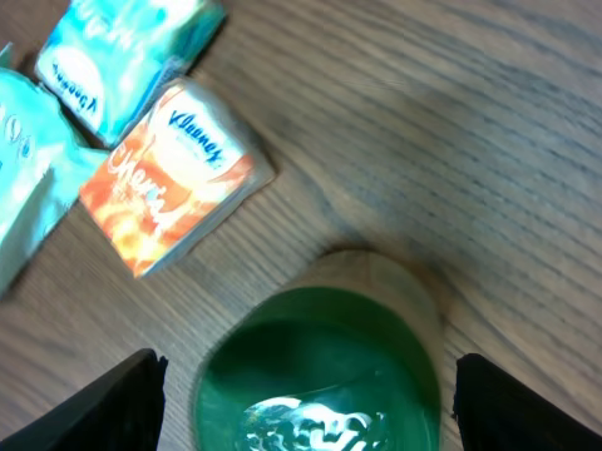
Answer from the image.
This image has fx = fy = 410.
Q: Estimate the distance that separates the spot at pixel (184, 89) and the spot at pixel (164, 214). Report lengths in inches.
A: Approximately 2.0 in.
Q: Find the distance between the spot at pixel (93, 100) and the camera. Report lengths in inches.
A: Approximately 6.8 in.
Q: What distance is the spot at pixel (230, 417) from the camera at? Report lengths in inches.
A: Approximately 3.6 in.
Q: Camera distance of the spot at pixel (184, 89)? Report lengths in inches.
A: Approximately 6.3 in.
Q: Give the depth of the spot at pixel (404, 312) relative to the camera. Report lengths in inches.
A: Approximately 4.6 in.
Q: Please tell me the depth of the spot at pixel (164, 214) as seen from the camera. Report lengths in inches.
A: Approximately 6.6 in.
